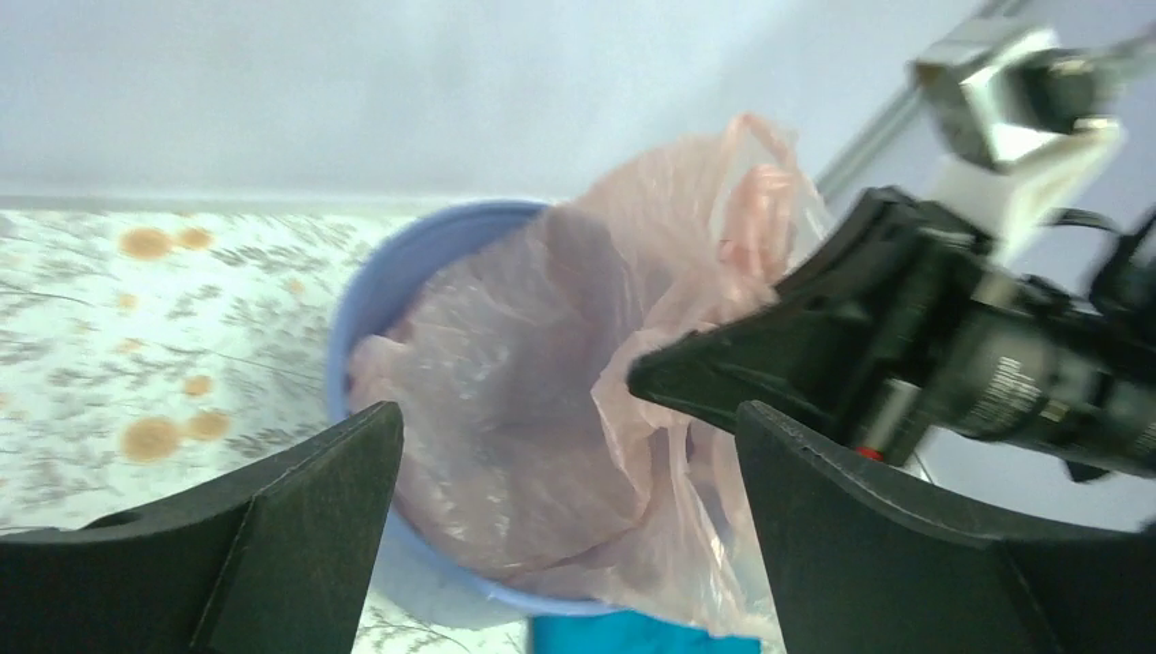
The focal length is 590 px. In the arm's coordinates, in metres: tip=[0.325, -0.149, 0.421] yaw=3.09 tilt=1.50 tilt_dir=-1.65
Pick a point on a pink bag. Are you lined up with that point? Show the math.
Pink bag: pixel (571, 487)
Spot straight below the gripper: (446, 563)
Gap right in the picture: about 0.052 m
Gap up in the picture: about 0.035 m
Picture right, in the arm's axes = (cos(yaw), sin(yaw)) = (cos(3.09), sin(3.09)) = (-0.999, 0.052)
Picture up, in the arm's axes = (-sin(yaw), cos(yaw)) = (-0.052, -0.999)
Move = gap right * picture right + gap up * picture up = 0.052 * (-0.999, 0.052) + 0.035 * (-0.052, -0.999) = (-0.054, -0.032) m
New position = tip + move = (0.325, -0.149) + (-0.054, -0.032) = (0.271, -0.181) m
Distance to move = sqrt((-0.054)^2 + (-0.032)^2) = 0.063 m
Lined up (within 0.02 m)? 0.063 >= 0.02, so no
